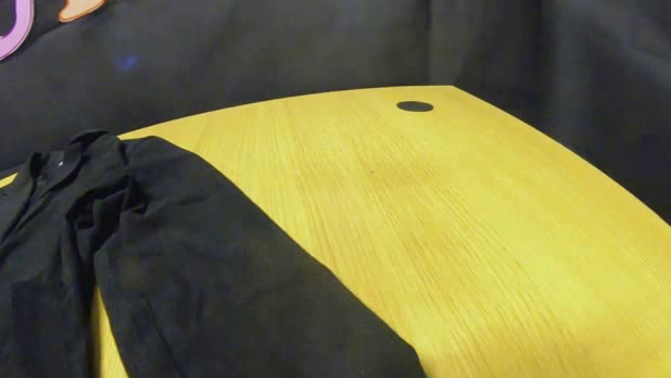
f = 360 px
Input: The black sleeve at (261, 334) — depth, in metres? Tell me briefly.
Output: Around 0.168 m.
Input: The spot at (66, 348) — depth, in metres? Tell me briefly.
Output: Around 0.154 m.
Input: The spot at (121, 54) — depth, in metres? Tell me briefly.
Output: Around 0.617 m.
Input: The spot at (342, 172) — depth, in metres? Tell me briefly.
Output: Around 0.325 m.
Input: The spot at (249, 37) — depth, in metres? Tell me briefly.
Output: Around 0.638 m.
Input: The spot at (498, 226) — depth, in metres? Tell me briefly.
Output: Around 0.241 m.
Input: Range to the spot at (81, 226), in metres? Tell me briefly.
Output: 0.258 m or so.
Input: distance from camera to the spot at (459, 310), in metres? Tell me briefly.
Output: 0.174 m or so.
